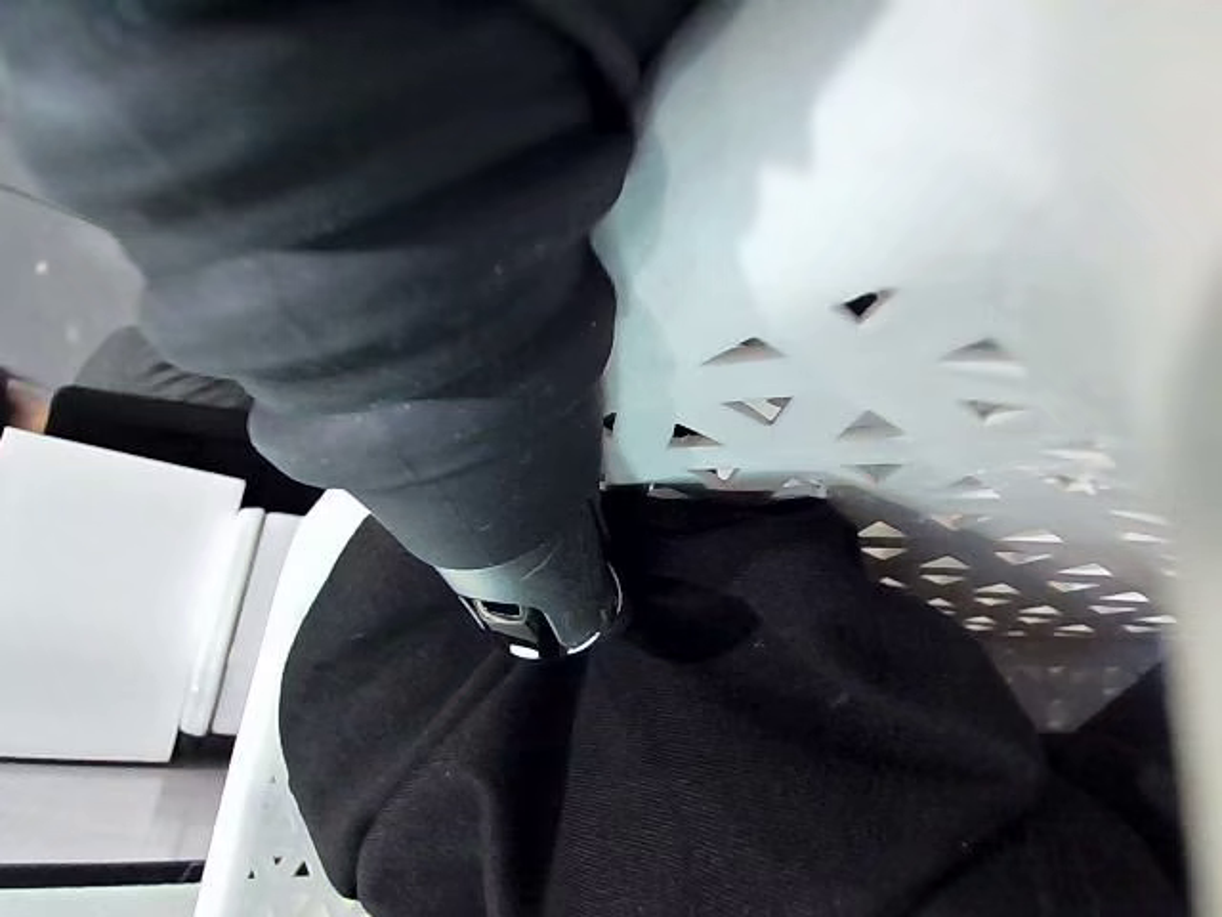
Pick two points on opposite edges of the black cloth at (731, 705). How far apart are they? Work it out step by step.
Physical size ≈ 15.4 cm
Edges: (281, 705), (1014, 705)
Size in pixels = 1014 − 281 = 733 px
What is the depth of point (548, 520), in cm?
7.4
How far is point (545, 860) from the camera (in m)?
0.093
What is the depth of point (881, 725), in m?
0.086
